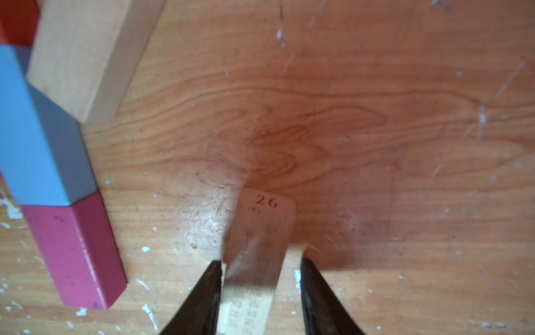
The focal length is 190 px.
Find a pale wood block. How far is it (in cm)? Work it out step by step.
Position in the image: (264, 217)
Edges: (229, 259), (279, 272)
Size in pixels = √((279 - 229)² + (272 - 259)²) = 52 px
Physical size ≈ 2.3 cm
Distance from the camera = focal length · physical size / size in pixels = 190 · 2.3 / 52 = 8.4 cm
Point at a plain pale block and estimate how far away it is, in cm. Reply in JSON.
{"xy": [92, 38], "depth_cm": 6.4}
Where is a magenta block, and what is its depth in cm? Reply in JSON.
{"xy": [71, 231], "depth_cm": 9.0}
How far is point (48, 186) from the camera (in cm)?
8.4
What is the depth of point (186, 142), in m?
0.09
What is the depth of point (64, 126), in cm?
8.3
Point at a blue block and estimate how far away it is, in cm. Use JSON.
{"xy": [45, 168], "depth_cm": 8.1}
